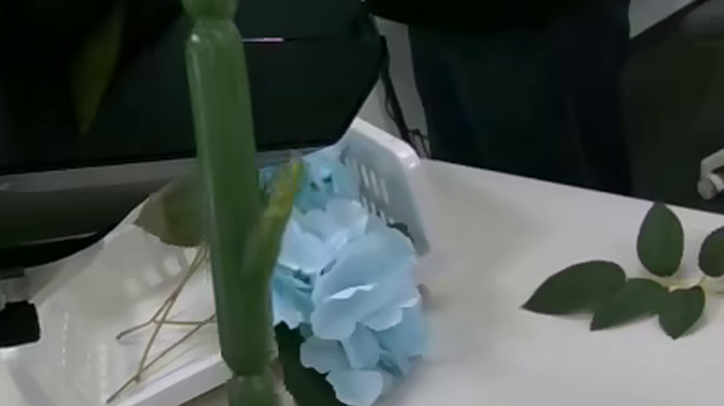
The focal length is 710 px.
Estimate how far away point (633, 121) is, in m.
2.348
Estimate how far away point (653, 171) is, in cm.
203.4
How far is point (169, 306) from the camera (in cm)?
76.5
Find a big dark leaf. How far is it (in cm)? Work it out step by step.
Pixel: (581, 284)
Endpoints: (529, 301), (623, 277)
Size in pixels = √((623 - 529)² + (301 - 277)²) = 97 px
Real size ≈ 6.7 cm
Depth = focal length · real size / size in pixels = 710 · 6.7 / 97 = 49.0 cm
